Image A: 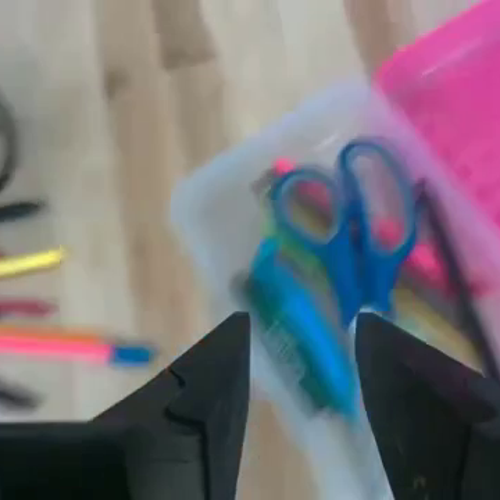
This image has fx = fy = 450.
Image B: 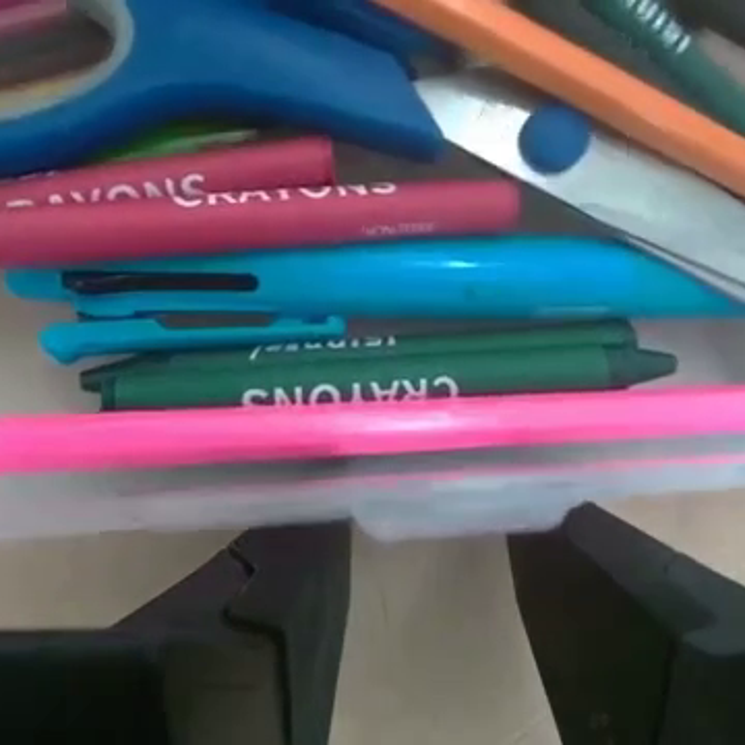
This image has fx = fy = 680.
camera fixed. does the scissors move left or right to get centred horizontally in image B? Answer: Right
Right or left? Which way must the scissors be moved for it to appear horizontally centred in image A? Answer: Left
